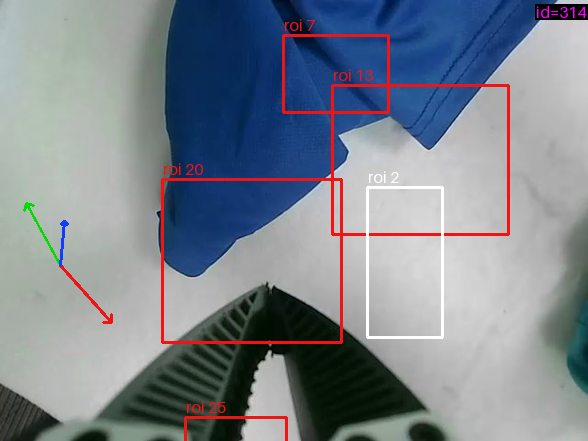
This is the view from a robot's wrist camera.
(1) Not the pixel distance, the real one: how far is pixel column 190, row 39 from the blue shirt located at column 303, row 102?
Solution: 6.1 cm
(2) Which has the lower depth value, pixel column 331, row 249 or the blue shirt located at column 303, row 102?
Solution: the blue shirt located at column 303, row 102
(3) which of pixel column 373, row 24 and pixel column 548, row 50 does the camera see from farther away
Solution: pixel column 548, row 50
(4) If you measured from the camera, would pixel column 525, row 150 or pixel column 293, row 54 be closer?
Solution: pixel column 293, row 54
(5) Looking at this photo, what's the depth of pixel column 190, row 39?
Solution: 18.9 cm
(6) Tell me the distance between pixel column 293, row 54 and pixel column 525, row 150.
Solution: 13.0 cm
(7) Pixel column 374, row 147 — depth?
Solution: 22.5 cm
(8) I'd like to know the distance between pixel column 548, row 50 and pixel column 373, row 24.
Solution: 9.7 cm
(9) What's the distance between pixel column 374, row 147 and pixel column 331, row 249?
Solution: 6.1 cm
